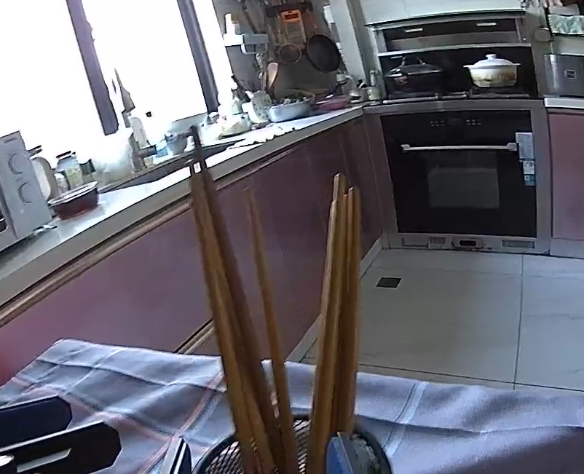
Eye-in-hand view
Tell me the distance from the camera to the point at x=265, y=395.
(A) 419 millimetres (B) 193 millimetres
B
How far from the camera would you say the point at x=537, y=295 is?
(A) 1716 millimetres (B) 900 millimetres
A
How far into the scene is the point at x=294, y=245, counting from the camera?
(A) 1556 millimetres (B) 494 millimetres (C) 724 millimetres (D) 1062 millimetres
A
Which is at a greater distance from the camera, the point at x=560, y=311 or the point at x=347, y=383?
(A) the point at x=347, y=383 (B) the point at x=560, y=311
B
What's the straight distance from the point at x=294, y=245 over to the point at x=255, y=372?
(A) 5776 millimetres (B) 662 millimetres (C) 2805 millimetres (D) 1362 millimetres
D
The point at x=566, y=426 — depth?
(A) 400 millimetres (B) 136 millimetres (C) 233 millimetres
C
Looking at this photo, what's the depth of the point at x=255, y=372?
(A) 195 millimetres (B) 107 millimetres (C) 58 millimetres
A
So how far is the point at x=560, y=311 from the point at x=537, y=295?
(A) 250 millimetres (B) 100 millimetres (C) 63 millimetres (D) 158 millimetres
D
